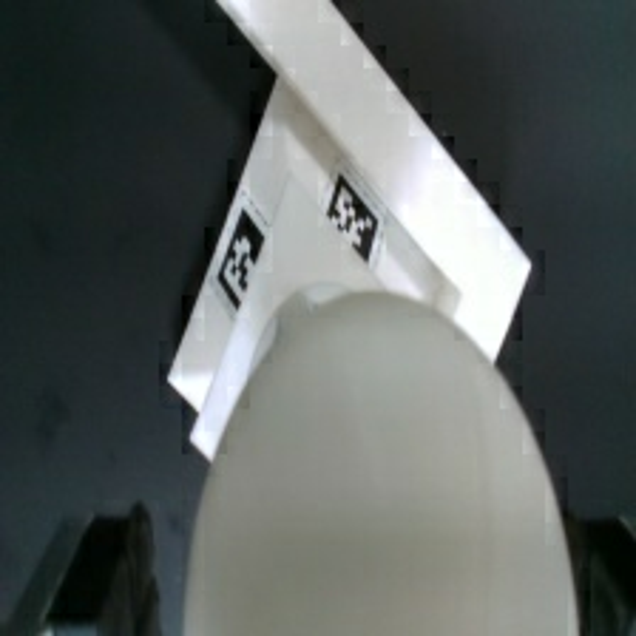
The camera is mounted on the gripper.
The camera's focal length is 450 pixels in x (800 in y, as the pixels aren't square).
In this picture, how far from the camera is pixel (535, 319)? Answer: About 210 millimetres from the camera.
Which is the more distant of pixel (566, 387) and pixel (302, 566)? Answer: Pixel (566, 387) is deeper.
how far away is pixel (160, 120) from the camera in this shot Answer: It's about 188 millimetres away.
